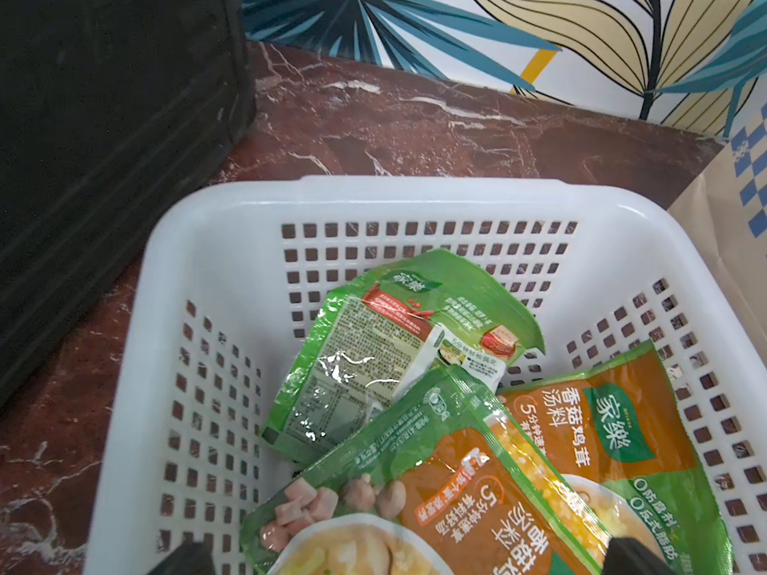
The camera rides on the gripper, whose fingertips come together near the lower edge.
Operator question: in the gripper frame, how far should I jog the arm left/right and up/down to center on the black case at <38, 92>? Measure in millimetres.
157mm left, 91mm up
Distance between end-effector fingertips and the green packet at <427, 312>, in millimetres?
166mm
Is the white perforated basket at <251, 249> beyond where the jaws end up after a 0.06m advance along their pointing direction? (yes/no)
Yes
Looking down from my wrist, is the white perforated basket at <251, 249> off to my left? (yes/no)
Yes
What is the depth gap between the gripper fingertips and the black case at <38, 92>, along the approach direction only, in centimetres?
13.5cm
